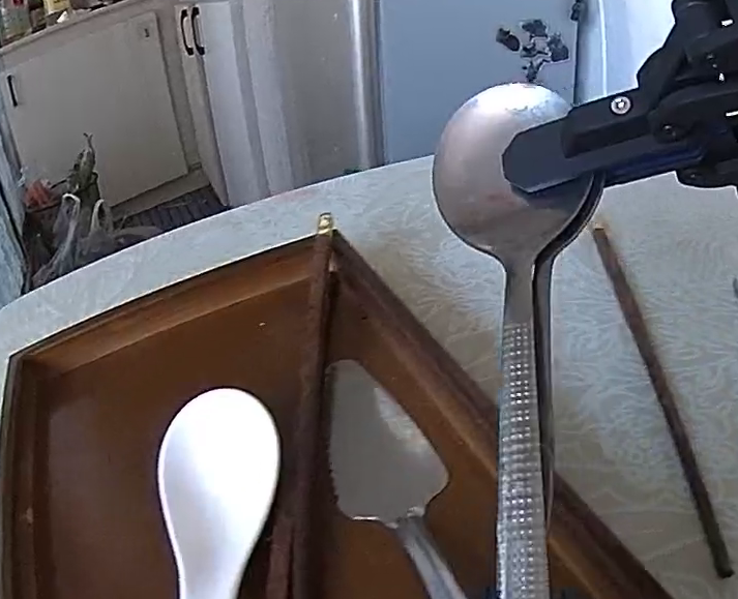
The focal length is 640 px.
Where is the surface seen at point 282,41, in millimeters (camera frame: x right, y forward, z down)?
(-182, 1128, -487)

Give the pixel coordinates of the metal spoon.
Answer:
(520, 339)

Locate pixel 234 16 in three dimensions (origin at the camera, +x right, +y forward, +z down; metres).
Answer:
(-0.296, 1.187, -0.579)

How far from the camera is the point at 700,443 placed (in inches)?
8.06

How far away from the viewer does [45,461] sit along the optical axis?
0.776 feet

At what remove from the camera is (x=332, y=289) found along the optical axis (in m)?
0.295

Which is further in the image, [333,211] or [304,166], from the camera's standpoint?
[304,166]

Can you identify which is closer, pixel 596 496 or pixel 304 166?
pixel 596 496

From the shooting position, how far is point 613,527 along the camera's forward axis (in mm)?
181

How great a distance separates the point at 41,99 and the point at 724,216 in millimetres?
2014

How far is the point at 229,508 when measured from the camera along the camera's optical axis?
18.5cm

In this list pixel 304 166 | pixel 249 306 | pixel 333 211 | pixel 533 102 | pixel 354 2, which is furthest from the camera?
pixel 304 166

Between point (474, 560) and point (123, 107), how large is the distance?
2.090m

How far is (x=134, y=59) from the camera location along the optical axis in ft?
6.142

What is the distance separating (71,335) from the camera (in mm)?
282

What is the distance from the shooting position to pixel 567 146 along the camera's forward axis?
0.158 meters

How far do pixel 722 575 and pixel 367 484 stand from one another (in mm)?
117

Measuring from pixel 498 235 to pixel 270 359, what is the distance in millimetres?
128
